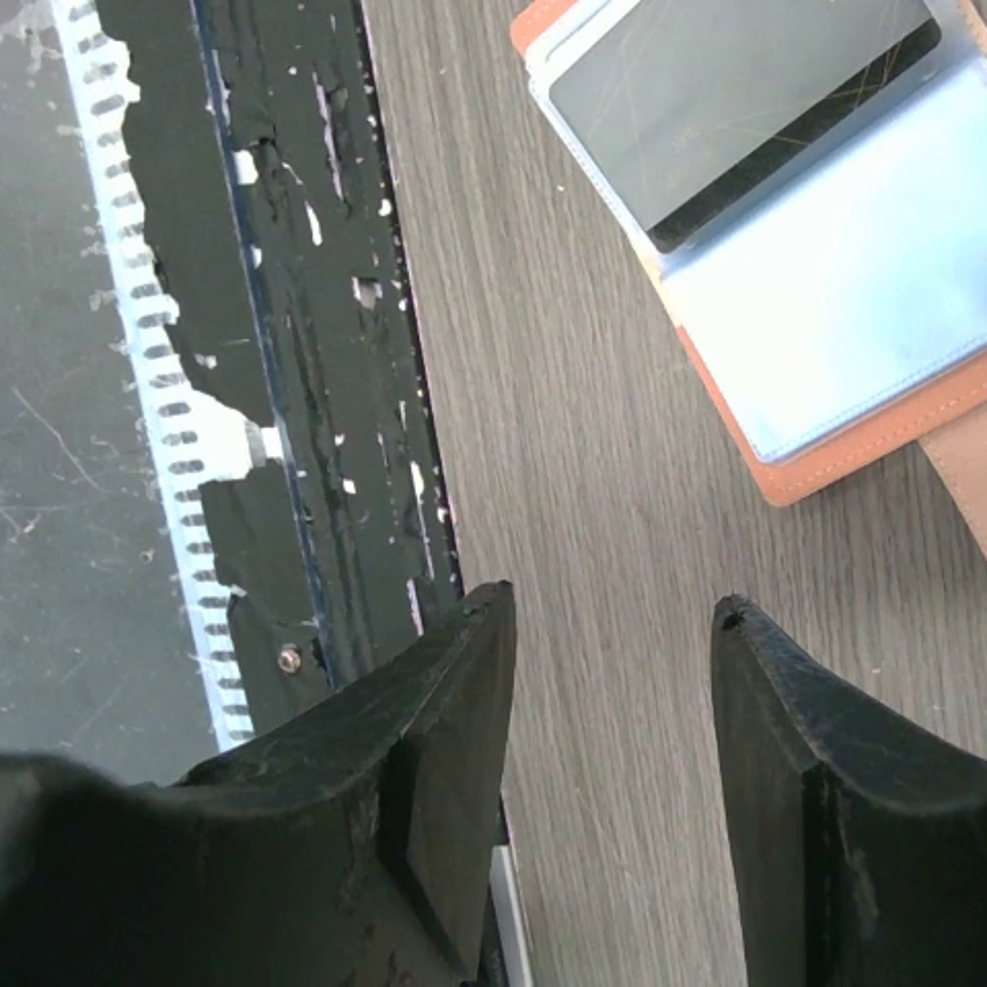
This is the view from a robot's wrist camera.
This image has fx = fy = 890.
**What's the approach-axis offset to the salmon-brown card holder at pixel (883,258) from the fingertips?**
That'd be 10.9 cm.

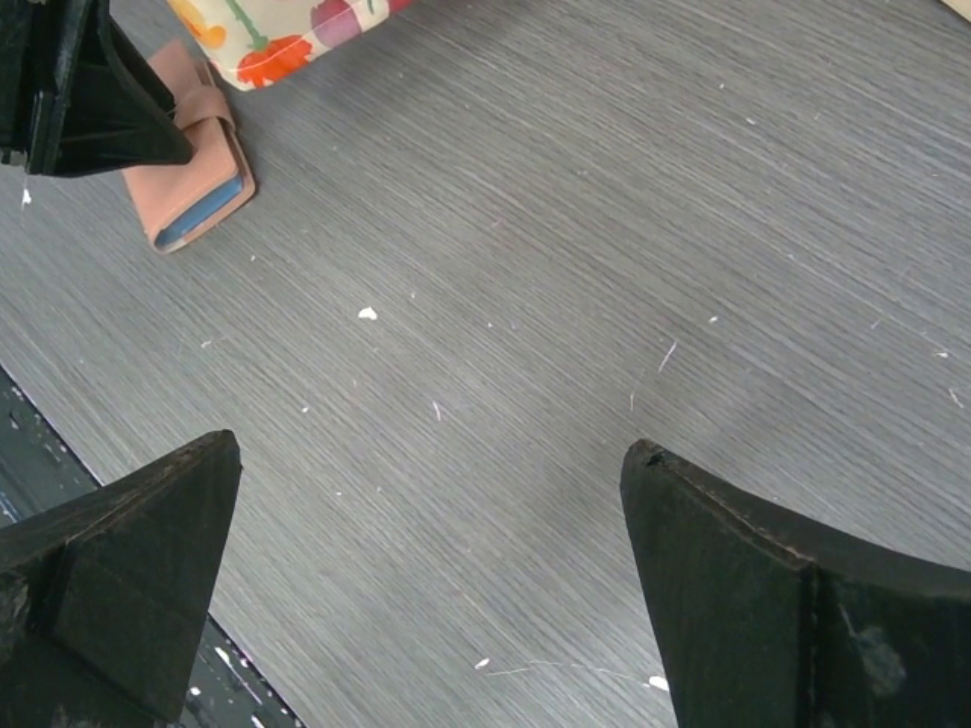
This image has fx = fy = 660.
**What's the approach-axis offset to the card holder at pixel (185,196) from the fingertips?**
That'd be 23.0 cm.

